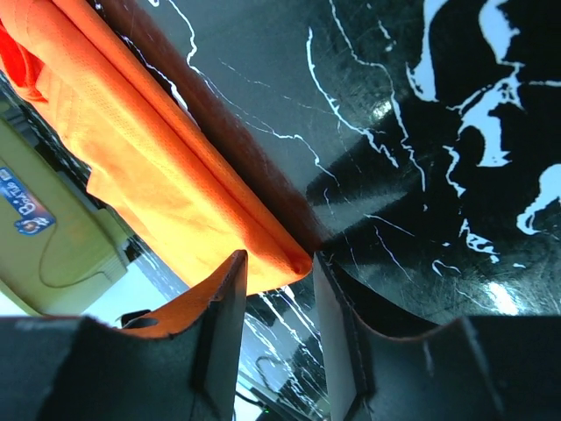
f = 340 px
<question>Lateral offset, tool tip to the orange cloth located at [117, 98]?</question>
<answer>About 0.070 m to the left.</answer>
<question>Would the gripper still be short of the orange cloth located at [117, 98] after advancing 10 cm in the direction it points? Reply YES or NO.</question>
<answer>NO.</answer>
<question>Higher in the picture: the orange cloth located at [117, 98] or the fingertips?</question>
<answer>The orange cloth located at [117, 98] is higher in the picture.</answer>
